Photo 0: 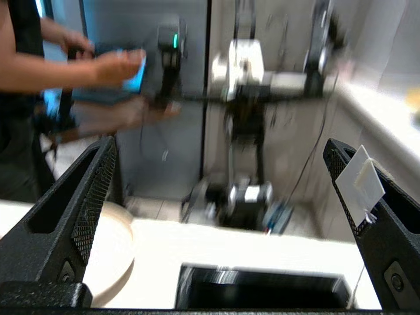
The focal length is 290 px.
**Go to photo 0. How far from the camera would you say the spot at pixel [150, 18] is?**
1.31 metres

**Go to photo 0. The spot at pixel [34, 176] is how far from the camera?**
0.82 metres

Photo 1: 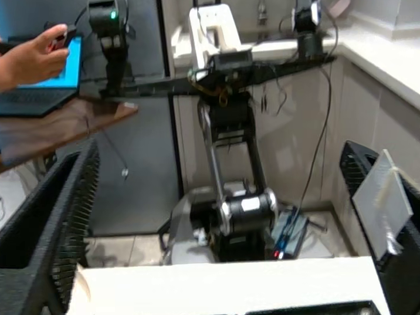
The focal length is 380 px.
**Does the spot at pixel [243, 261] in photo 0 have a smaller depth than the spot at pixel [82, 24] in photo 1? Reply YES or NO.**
YES

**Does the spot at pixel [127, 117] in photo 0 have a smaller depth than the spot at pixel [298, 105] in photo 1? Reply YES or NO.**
YES

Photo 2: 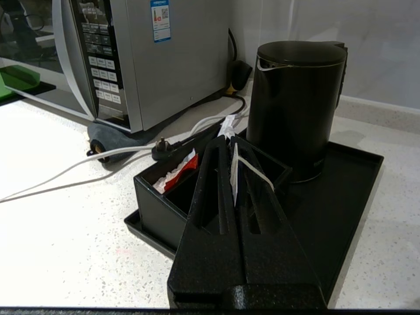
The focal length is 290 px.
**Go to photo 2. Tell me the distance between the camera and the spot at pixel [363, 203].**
0.39 metres

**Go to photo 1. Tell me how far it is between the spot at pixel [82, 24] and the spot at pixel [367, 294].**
1.26 metres

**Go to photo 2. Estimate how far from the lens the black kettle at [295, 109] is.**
0.38 metres

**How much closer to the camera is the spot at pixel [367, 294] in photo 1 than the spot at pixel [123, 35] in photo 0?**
0.92 metres

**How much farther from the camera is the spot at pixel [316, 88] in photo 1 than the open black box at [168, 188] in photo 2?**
1.32 metres

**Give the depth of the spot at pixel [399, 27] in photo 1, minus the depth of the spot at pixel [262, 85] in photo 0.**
0.21 metres

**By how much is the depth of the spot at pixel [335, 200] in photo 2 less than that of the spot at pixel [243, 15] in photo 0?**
0.89 metres

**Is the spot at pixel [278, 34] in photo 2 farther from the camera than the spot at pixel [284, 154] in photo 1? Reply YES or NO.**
NO

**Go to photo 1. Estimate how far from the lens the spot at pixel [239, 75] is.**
1.18 metres

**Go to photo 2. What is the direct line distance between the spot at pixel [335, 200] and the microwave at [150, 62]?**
0.37 metres

